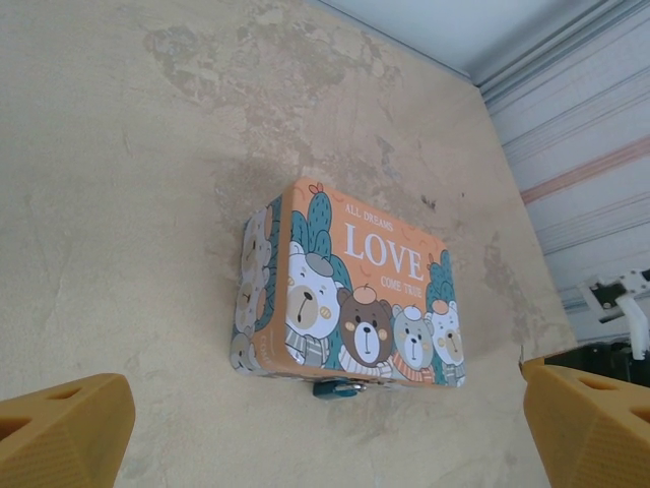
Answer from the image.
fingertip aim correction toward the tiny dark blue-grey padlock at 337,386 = right: 0.4 inches / down: 5.9 inches
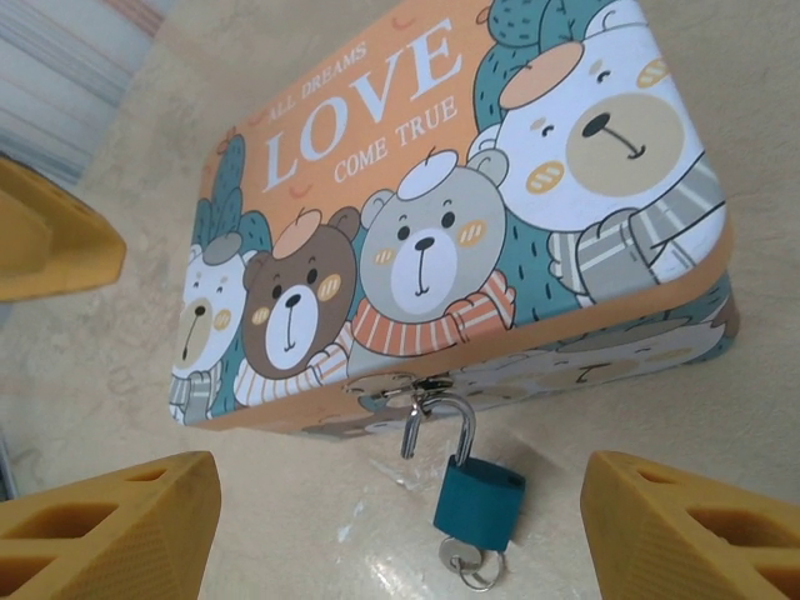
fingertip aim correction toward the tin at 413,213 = right: 0.1 inches / up: 1.3 inches
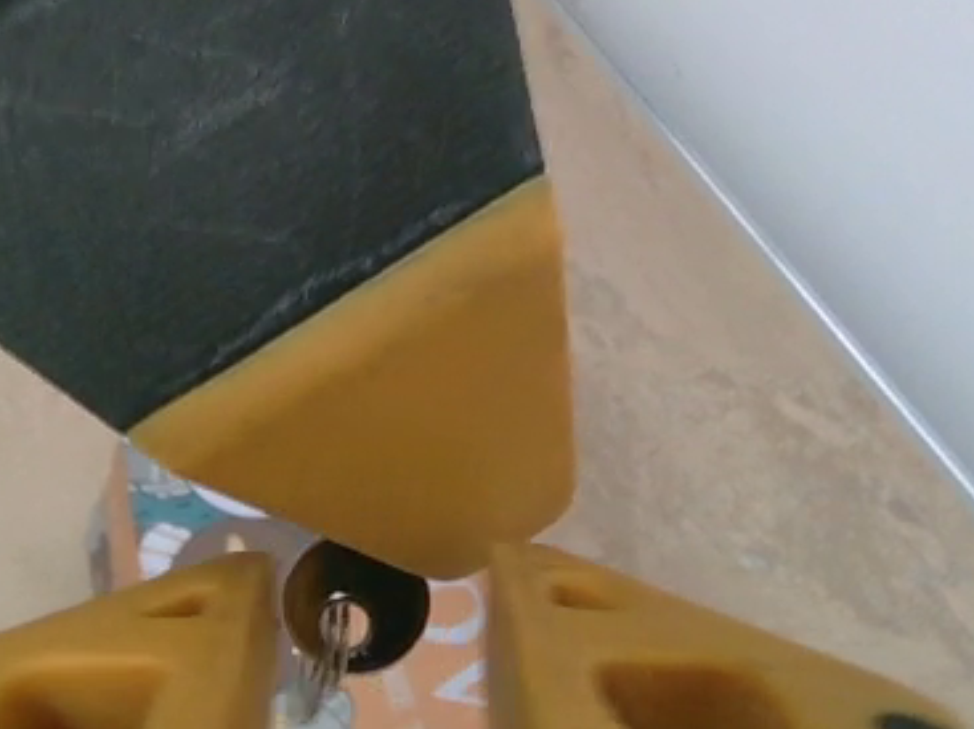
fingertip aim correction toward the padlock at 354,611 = left: 0.1 inches / down: 0.4 inches
